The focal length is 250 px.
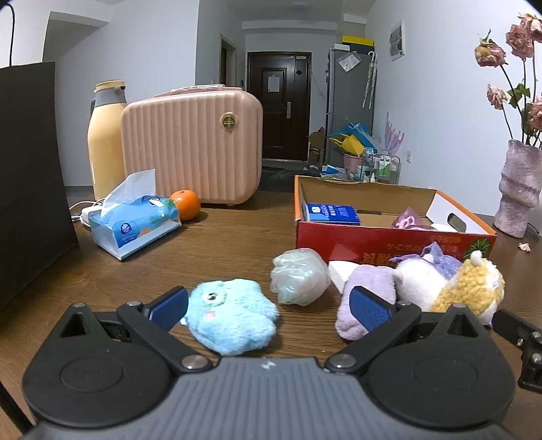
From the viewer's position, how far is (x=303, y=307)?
0.27 meters

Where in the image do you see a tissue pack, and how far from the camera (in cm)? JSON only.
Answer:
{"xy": [136, 223], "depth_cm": 34.1}

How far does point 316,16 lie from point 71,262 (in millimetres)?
4634

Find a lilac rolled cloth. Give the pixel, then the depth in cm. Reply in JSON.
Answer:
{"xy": [370, 277], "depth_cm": 24.1}

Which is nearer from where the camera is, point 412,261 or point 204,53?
point 412,261

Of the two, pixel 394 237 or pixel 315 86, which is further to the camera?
pixel 315 86

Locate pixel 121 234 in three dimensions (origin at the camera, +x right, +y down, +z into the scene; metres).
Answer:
(-0.212, 0.012, 0.320)

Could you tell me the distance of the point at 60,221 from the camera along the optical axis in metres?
0.31

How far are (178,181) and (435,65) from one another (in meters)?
1.64

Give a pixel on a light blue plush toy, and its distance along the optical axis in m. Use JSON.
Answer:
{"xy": [232, 316], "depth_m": 0.206}

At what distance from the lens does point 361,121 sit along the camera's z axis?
2.71 metres

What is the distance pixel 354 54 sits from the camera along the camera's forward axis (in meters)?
2.34

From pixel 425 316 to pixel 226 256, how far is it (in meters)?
0.30

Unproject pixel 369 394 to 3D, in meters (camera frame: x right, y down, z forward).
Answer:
(0.023, 0.039, 0.046)

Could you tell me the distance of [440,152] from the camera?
119.1 cm

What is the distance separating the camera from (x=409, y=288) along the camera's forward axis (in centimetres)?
23.2

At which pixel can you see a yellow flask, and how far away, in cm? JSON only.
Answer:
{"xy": [105, 139], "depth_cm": 48.7}

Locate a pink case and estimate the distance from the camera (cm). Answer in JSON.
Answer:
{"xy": [193, 149], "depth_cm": 46.9}

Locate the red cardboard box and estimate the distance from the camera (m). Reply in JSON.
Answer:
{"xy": [390, 244], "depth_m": 0.298}

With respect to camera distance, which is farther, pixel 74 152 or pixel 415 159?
pixel 74 152

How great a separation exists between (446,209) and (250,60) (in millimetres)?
4793

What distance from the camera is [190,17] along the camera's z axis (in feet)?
6.46

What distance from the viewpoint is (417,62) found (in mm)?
1324
